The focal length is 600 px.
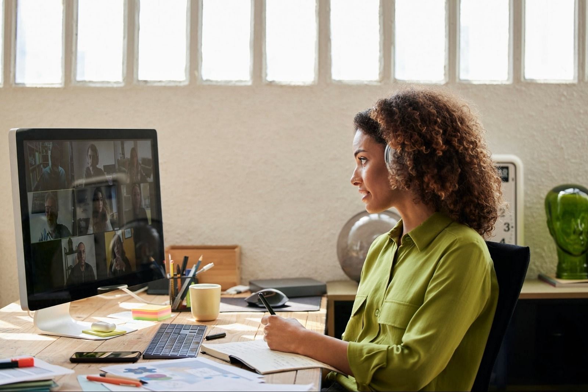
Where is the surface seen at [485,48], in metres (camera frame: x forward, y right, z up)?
(2.96, 0.95, 0.74)

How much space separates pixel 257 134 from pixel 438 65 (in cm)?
97

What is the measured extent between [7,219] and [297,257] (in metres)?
1.41

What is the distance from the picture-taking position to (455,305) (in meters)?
1.32

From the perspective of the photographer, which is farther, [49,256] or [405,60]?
[405,60]

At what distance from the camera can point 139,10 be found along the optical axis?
9.54ft

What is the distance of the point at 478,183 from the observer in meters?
1.51

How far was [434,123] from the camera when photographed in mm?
1506

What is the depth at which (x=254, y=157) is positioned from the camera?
9.47 ft

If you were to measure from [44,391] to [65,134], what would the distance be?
2.63 ft

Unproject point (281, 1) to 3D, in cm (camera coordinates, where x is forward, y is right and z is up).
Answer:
(292, -6, 95)

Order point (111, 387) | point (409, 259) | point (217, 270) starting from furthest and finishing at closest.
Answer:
point (217, 270) → point (409, 259) → point (111, 387)

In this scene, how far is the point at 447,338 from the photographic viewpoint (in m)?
1.31

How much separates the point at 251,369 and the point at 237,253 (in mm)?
1389

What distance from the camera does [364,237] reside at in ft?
8.65

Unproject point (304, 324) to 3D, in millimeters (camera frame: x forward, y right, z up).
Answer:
(1972, 33, -426)

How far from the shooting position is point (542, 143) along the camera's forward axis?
9.61ft

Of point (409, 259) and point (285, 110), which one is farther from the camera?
point (285, 110)

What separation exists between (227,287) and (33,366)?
135cm

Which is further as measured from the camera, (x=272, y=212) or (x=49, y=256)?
(x=272, y=212)

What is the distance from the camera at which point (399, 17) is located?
2939mm

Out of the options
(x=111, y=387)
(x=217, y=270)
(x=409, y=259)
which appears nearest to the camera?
(x=111, y=387)

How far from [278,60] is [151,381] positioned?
6.51 ft
